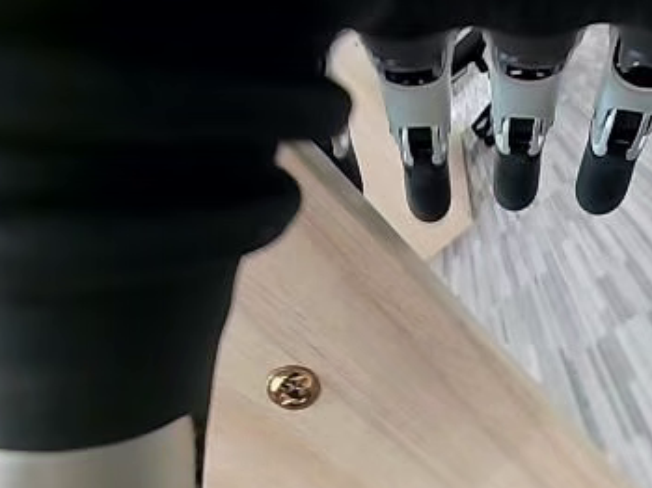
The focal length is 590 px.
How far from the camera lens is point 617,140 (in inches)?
6.03

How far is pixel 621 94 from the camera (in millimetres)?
132

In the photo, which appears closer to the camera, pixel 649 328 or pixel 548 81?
pixel 548 81

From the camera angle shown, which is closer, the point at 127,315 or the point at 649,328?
the point at 127,315

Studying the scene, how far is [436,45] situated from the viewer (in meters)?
0.134

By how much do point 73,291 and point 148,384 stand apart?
14 millimetres

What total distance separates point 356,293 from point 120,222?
0.060 metres

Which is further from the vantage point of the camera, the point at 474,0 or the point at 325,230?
the point at 325,230

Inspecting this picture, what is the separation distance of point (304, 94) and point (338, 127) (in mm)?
11

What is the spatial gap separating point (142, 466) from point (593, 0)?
0.080m

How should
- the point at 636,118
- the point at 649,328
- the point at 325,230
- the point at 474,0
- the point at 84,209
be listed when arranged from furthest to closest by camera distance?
1. the point at 649,328
2. the point at 636,118
3. the point at 325,230
4. the point at 474,0
5. the point at 84,209

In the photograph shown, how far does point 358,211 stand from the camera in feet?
0.338

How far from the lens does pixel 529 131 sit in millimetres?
173

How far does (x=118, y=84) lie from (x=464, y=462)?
97mm

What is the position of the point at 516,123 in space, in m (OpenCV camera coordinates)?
(0.054, -0.034, 0.170)

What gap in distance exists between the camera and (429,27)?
88 mm

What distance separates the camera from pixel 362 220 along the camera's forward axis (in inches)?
4.07

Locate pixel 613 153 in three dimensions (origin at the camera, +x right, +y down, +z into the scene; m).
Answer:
(0.078, -0.025, 0.158)

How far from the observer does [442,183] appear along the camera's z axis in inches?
7.70

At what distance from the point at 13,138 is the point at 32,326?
1.6cm

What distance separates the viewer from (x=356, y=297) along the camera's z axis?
0.107 metres

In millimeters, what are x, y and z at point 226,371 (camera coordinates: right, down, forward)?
(-19, 24, 111)

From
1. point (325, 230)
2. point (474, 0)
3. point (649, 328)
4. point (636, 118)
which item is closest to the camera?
point (474, 0)
